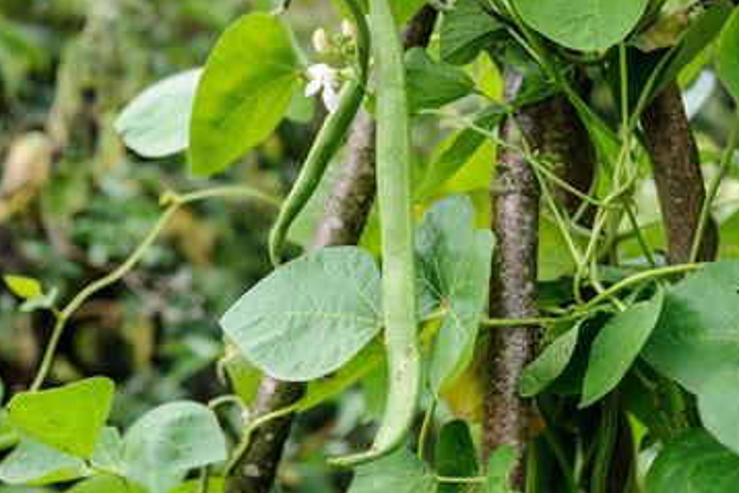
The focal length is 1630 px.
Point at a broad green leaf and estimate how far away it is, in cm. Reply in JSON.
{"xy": [455, 281], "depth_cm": 83.4}
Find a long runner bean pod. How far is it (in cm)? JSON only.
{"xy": [393, 227], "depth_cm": 78.5}
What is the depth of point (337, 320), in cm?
82.3
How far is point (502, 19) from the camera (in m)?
0.88
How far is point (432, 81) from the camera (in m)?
0.89
